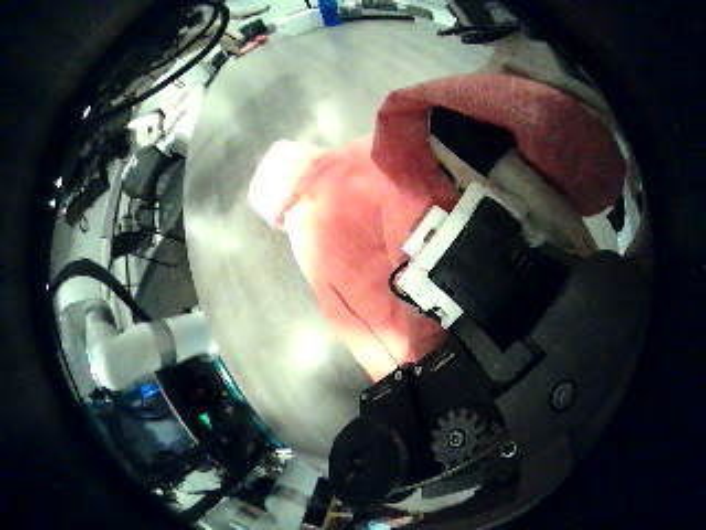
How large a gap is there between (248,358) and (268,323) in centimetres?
7.7

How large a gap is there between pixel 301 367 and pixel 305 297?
94mm

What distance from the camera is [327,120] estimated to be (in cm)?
19.2

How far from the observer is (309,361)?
0.18 meters

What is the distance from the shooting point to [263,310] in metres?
0.20

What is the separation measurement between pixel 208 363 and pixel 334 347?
424mm

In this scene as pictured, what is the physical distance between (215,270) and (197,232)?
3.52 inches

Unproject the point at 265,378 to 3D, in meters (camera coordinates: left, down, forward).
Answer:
(0.117, 0.170, 0.192)

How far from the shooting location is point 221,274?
212 millimetres

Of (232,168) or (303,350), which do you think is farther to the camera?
(232,168)

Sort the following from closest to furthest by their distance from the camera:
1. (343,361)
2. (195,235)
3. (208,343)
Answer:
(343,361), (195,235), (208,343)

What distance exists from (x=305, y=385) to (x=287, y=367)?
0.03 metres

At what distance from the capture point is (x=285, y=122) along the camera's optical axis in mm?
205

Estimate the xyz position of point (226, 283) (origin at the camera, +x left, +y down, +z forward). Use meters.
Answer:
(0.178, 0.034, 0.209)

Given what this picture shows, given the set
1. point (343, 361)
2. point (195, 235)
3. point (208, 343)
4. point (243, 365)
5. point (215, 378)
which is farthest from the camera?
point (215, 378)

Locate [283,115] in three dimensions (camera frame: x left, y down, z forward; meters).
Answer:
(0.105, -0.240, 0.208)

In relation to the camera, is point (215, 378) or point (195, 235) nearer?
point (195, 235)

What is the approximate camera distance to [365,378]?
16.8cm

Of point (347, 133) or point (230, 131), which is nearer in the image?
point (347, 133)

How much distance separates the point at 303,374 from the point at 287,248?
0.16 meters

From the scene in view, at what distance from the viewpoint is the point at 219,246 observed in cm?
21.5

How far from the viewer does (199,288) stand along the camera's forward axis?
0.728 ft

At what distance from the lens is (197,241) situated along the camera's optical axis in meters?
0.23
